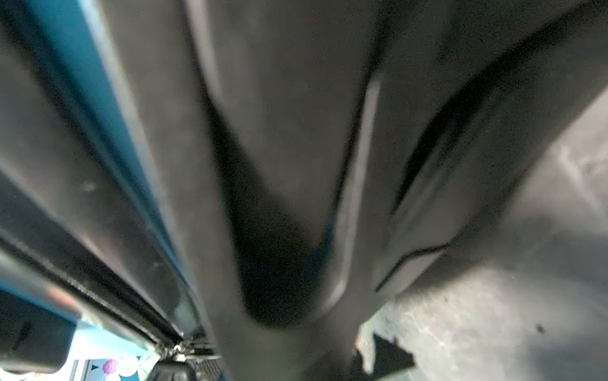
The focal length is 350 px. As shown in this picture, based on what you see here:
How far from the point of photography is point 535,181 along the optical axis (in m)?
0.076

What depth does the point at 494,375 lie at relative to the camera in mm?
95

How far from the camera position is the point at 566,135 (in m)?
0.068

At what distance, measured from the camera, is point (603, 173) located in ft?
0.197

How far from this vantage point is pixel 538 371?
3.16 inches

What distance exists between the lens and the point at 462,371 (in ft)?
0.360

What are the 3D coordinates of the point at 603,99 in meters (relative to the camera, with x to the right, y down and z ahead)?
(0.050, -0.015, 0.060)

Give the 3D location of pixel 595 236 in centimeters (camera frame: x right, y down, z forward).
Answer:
(4.9, 0.7, 6.3)

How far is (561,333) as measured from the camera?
0.073 m

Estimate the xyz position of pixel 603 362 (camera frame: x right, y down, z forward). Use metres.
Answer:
(0.050, 0.027, 0.065)

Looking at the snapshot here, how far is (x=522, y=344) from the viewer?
84 mm

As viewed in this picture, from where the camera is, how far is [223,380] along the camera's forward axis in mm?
79
